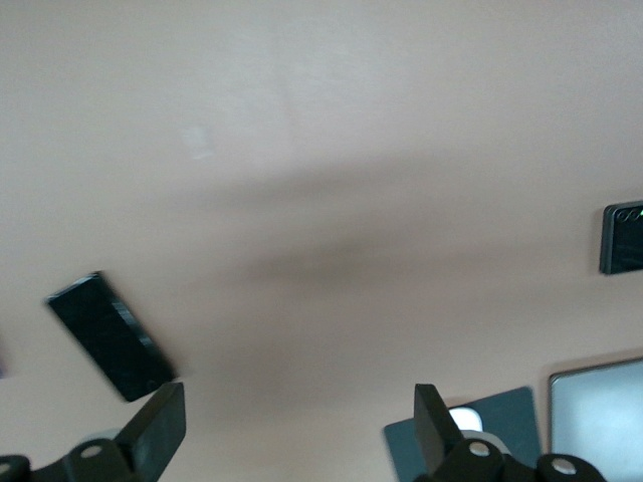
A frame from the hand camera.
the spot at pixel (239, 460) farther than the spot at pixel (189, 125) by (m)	0.127
